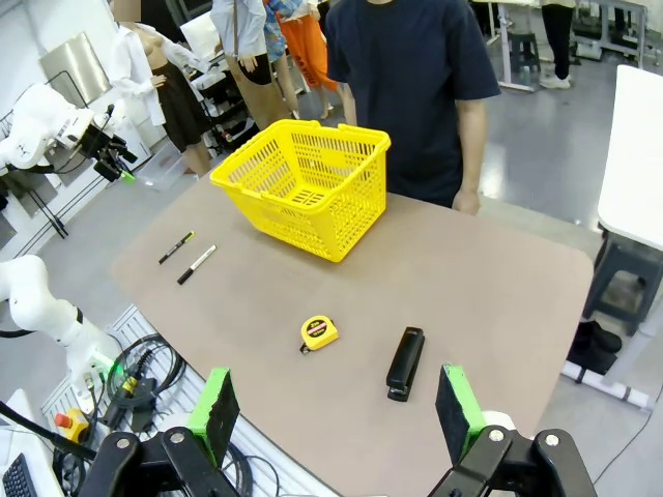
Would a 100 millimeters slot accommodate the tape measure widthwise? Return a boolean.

True

